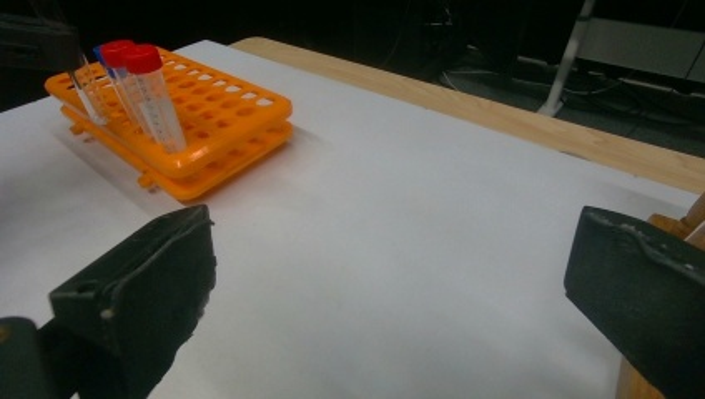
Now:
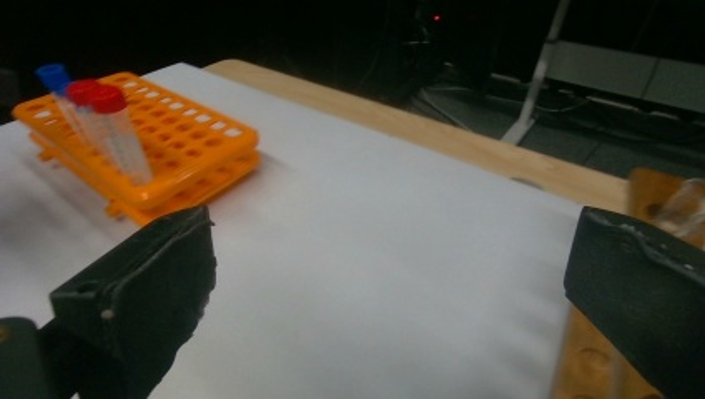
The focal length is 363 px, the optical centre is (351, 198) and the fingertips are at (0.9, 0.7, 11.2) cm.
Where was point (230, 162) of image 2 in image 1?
[262, 132]
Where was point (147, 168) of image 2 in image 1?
[180, 135]
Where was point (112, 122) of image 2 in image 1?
[146, 84]
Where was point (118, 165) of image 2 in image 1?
[152, 132]
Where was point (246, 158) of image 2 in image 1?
[278, 130]
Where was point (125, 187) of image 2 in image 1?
[158, 155]
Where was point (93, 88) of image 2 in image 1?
[128, 47]
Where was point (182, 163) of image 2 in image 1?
[213, 134]
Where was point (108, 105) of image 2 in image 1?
[144, 64]
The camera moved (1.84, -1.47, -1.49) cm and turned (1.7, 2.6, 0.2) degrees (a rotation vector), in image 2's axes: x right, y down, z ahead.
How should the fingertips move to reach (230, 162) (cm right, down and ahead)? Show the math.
In image 1: (262, 132)
Lens distortion: small
With the camera's turn undone = (262, 132) rotated by (-1.7, -2.6, -0.2) degrees = (245, 143)
Shift in y = 143 - 162 = -19 px
Pixels from centre = 143 - 198 = -55 px
Depth = (focal length * move down - pixels from centre * move ahead) / shift = (363 * (-1.47) - (-55) * (-1.49)) / (-19) = (-533.61 - 81.95) / (-19) = -615.56 / (-19) = 32.4 cm
Right of the camera = (x - centre x) * depth / focal length = (230 - 351) * 32.4 / 363 = -10.8 cm
Down from the camera = (y - centre y) * depth / focal length = (162 - 198) * 32.4 / 363 = -3.2 cm
Offset = (right, down, depth) - fingertips = (-10.8, -3.2, 32.4) - (0.9, 0.7, 11.2) = (-11.7, -3.9, 21.2) cm
Between the fingers? no
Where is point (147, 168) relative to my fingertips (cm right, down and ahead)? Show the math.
In image 1: (180, 135)
Lens distortion: small
With the camera's turn undone = (180, 135) rotated by (-1.7, -2.6, -0.2) degrees = (160, 145)
Shift in y = 145 - 168 = -23 px
Pixels from centre = 145 - 198 = -53 px
Depth = (focal length * move down - pixels from centre * move ahead) / shift = (363 * (-1.47) - (-53) * (-1.49)) / (-23) = (-533.61 - 78.97) / (-23) = -612.58 / (-23) = 26.6 cm
Right of the camera: about -15.1 cm
Down from the camera: about -2.2 cm
Offset = (right, down, depth) - fingertips = (-15.1, -2.2, 26.6) - (0.9, 0.7, 11.2) = (-16.0, -2.9, 15.4) cm
Between the fingers? no
